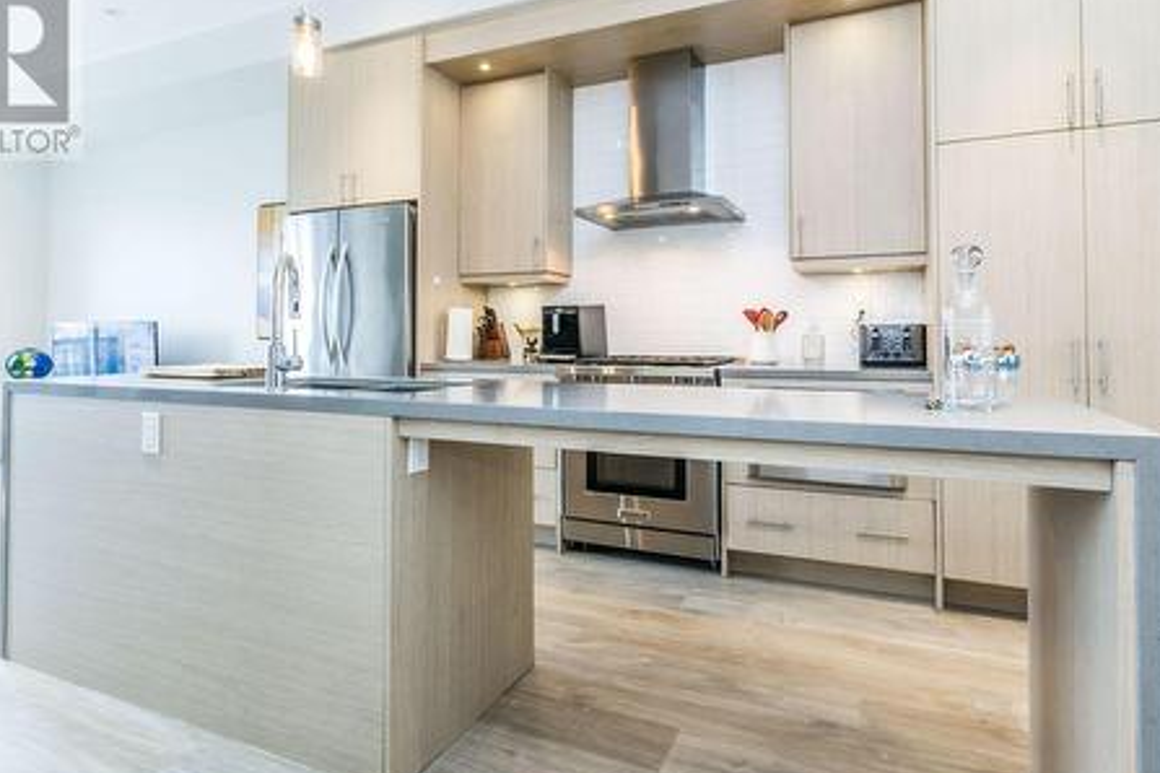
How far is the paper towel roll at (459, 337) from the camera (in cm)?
397.7
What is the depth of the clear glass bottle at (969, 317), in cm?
134.6
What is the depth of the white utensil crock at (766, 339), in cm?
358.2
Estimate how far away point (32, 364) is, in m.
4.477
